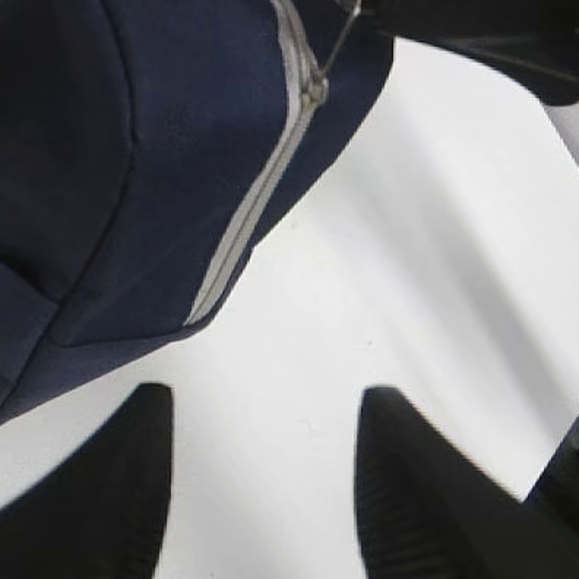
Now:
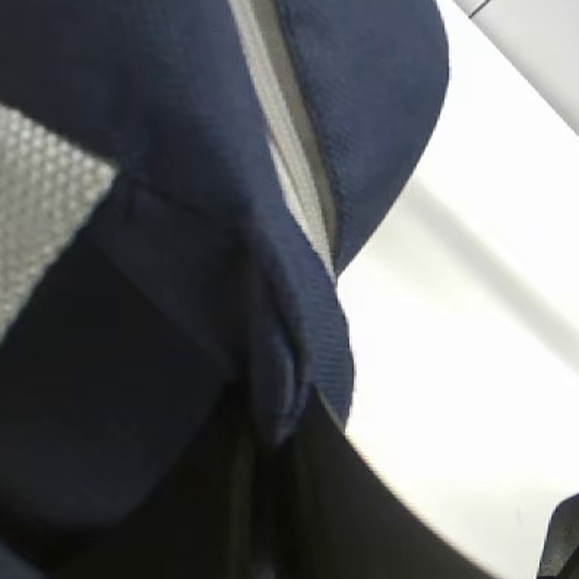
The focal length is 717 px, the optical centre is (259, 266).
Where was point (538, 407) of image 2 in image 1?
[484, 439]
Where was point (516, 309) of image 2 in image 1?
[490, 351]
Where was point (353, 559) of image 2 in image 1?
on the gripper
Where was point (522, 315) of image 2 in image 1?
[494, 358]
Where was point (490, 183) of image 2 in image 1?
[501, 237]
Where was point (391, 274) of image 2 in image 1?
[378, 291]
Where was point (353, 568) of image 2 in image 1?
on the gripper
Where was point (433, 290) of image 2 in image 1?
[414, 315]
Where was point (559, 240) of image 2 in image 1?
[554, 303]
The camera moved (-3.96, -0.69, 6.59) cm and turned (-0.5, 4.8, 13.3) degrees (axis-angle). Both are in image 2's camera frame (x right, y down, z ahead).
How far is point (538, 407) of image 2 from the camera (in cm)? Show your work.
Match in image 1: (484, 439)
Lens distortion: small
With the camera's turn undone = (484, 439) rotated by (0.5, -4.8, -13.3) degrees = (452, 380)
Parallax in x = 452 - 538 = -86 px
Pixels from centre = 452 - 259 = 193 px
Depth = (focal length * move right - pixels from centre * move ahead) / parallax = (717 * (-3.96) - 193 * 6.59) / (-86) = (-2839.32 - 1271.87) / (-86) = -4111.19 / (-86) = 47.8 cm
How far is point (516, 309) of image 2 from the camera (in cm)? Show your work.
Match in image 1: (490, 351)
Lens distortion: small
With the camera's turn undone = (490, 351) rotated by (0.5, -4.8, -13.3) degrees = (438, 296)
Parallax in x = 438 - 516 = -78 px
Pixels from centre = 438 - 259 = 179 px
Depth = (focal length * move right - pixels from centre * move ahead) / parallax = (717 * (-3.96) - 179 * 6.59) / (-78) = (-2839.32 - 1179.61) / (-78) = -4018.93 / (-78) = 51.5 cm
